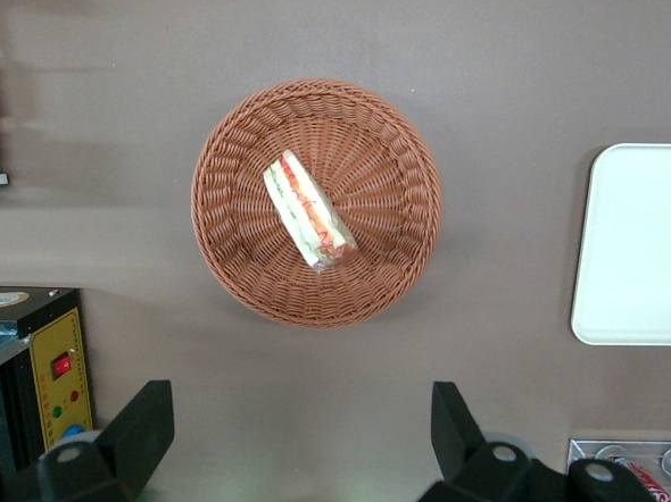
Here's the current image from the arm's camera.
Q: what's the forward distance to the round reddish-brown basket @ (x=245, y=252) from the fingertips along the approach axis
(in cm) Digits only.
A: 40.8
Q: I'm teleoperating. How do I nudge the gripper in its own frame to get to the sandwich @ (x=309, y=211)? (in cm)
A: left by 1.7 / up by 3.7 / forward by 32.4
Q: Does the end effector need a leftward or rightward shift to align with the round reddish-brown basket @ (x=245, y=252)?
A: left
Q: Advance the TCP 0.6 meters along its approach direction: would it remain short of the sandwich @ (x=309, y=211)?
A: no
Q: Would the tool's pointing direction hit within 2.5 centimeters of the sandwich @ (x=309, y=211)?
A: no
